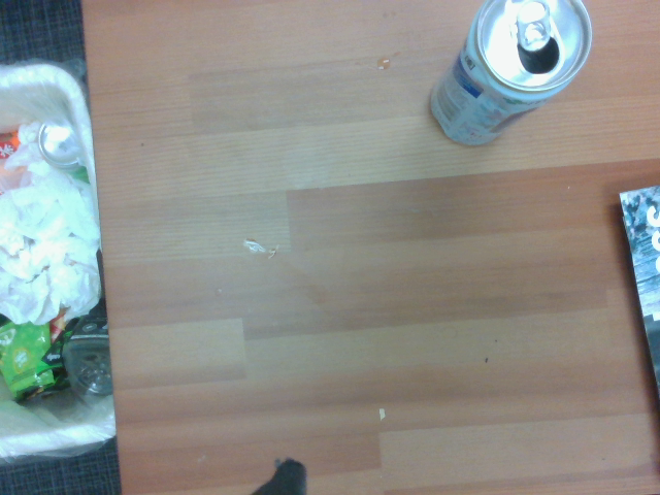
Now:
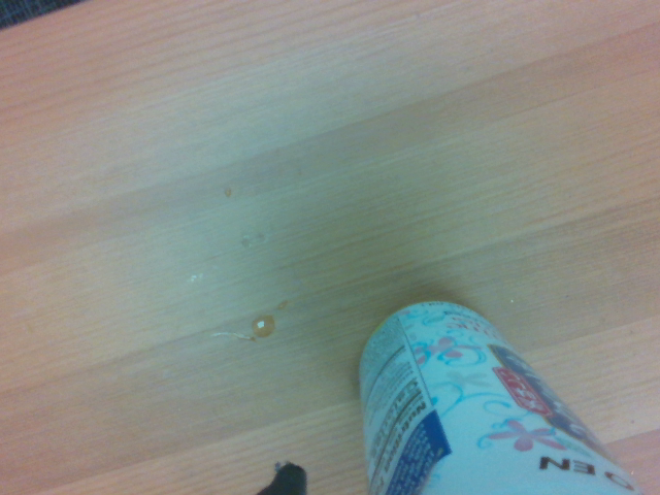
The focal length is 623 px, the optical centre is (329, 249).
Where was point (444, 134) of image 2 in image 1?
out of view
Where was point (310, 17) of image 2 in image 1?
out of view
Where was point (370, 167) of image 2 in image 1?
out of view
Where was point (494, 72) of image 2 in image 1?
out of view
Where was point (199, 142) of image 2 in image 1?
out of view
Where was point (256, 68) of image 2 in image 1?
out of view
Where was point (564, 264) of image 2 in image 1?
hidden
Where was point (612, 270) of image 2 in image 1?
hidden
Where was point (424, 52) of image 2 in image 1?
out of view
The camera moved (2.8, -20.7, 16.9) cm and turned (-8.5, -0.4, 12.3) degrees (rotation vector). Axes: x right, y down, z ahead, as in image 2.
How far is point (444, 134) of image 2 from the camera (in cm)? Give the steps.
In image 1: out of view, so can't triangulate
Estimated depth ≈ 20.2 cm
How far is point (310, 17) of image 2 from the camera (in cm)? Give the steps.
In image 1: out of view, so can't triangulate
Estimated depth ≈ 19.5 cm
